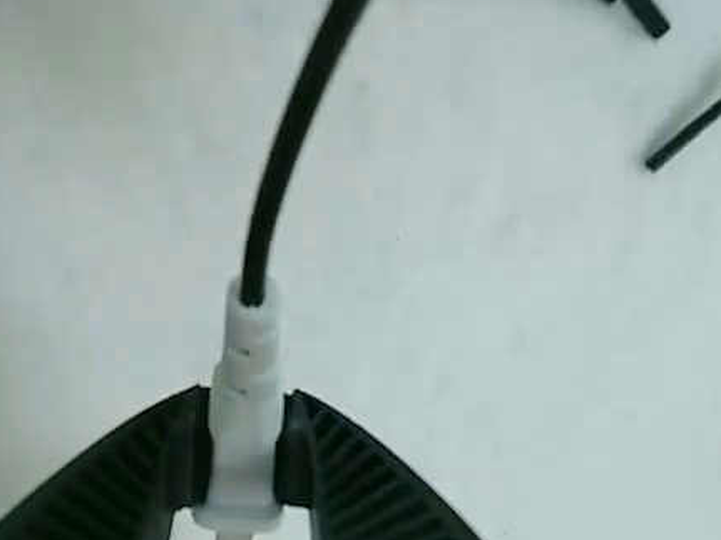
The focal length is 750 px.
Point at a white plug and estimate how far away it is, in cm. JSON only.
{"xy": [241, 509], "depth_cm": 12.6}
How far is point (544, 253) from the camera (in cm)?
20.7
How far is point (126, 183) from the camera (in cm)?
19.9
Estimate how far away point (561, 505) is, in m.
0.232
